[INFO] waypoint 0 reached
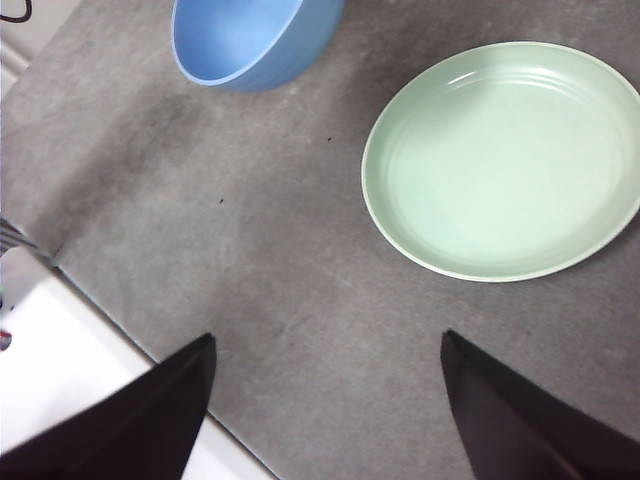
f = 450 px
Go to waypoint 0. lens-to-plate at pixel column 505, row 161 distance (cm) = 34.7
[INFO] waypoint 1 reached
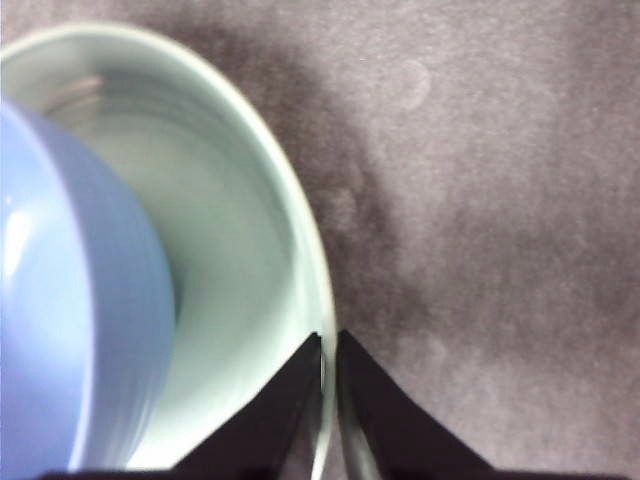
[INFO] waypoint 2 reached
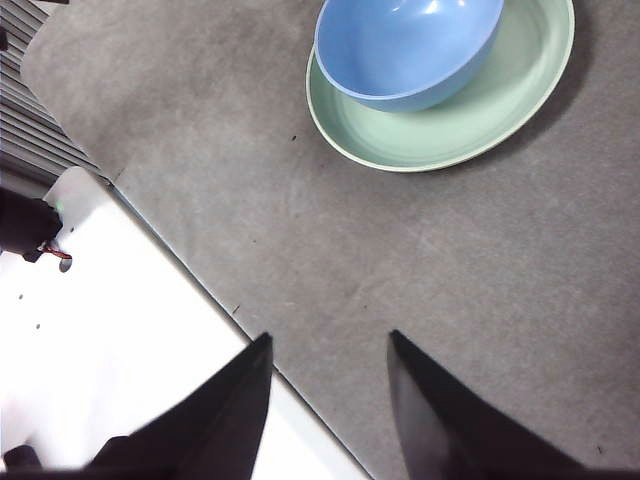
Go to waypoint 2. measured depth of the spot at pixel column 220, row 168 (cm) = 42.8
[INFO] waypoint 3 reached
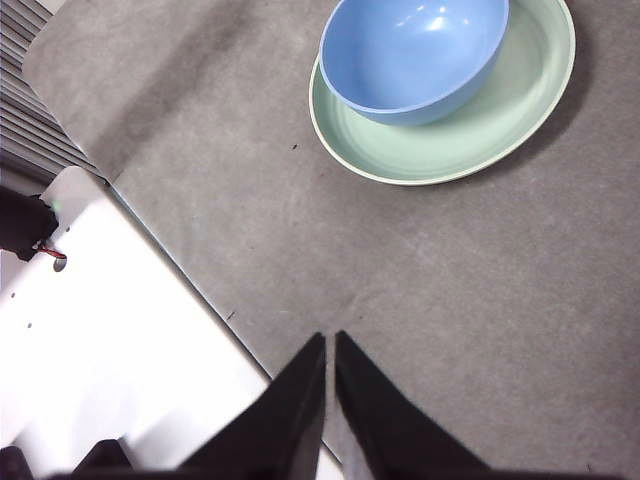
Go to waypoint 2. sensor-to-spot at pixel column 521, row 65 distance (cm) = 31.9
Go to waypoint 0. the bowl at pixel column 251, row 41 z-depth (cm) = 36.5
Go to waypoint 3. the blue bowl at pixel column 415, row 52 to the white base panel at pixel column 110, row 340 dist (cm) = 37.1
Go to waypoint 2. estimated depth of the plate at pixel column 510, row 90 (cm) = 32.0
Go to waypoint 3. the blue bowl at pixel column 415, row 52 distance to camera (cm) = 37.4
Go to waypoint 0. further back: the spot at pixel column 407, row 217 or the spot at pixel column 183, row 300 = spot at pixel column 183, row 300
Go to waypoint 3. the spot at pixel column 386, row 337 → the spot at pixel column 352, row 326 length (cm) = 2.7
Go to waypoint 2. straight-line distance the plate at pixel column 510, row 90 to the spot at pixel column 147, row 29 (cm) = 42.8
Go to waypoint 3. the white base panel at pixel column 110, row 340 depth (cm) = 41.8
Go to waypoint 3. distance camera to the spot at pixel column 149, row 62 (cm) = 52.3
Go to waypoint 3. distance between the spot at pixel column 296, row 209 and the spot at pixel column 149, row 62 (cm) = 28.8
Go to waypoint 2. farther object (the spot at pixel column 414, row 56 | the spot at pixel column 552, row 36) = spot at pixel column 414, row 56
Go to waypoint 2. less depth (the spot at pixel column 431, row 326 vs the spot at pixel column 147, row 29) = spot at pixel column 431, row 326
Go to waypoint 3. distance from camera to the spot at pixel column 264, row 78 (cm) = 44.4
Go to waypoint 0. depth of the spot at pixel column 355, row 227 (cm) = 37.8
